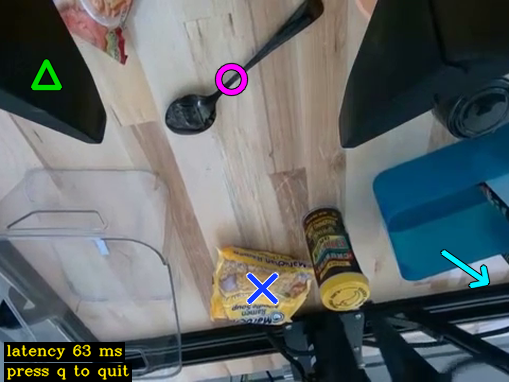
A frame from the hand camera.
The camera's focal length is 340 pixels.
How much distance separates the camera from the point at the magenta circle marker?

In this image, the depth of the point at the magenta circle marker is roughly 0.30 m.

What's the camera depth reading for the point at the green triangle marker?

From where the picture was taken, the point at the green triangle marker is about 0.08 m away.

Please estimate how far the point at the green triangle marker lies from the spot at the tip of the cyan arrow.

The distance separating the point at the green triangle marker and the spot at the tip of the cyan arrow is roughly 0.64 m.

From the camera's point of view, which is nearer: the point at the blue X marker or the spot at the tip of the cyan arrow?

Of the spot at the tip of the cyan arrow and the point at the blue X marker, the one nearer the lens is the point at the blue X marker.

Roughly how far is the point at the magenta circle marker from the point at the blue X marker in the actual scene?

Going straight from the point at the magenta circle marker to the point at the blue X marker covers 0.26 m.

